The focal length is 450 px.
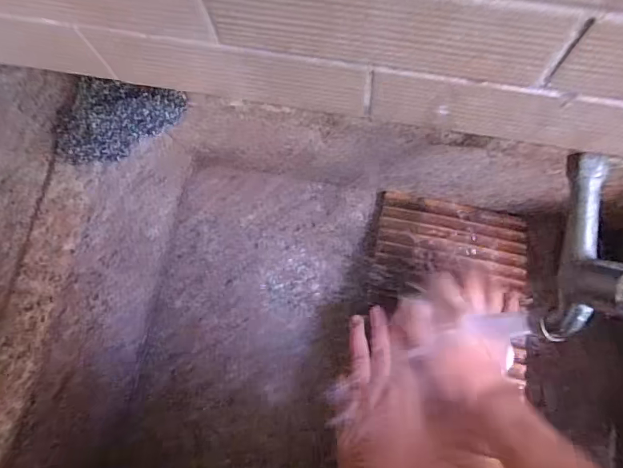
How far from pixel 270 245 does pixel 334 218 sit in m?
0.090

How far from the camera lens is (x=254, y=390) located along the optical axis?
1.797 feet

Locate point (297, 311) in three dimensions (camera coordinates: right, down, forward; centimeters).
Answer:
(-1.7, 9.8, 56.5)

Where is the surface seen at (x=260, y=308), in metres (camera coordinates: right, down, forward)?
(-0.063, 0.094, 0.569)

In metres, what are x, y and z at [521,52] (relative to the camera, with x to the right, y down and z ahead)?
(0.087, -0.075, 0.180)

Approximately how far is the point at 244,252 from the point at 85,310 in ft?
0.682

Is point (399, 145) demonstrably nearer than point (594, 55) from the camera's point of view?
No

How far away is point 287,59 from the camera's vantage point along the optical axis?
0.221 meters

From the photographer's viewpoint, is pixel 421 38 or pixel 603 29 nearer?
pixel 603 29

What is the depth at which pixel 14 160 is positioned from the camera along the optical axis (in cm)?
35.9

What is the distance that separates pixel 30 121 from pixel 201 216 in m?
0.264

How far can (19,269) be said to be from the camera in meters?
0.372

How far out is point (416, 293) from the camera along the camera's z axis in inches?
18.21

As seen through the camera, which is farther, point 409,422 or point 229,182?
point 229,182

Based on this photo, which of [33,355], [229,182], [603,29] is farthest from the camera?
[229,182]

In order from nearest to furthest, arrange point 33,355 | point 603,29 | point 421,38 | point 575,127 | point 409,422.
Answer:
point 603,29 → point 421,38 → point 575,127 → point 33,355 → point 409,422

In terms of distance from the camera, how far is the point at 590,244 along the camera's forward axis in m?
0.272

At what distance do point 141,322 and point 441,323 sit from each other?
35.2cm

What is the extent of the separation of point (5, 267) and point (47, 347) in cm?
7.3

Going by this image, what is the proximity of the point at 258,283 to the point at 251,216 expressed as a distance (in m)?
0.093

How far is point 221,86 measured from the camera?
25.7 cm

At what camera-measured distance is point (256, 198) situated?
61.0 cm

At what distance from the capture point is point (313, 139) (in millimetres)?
463
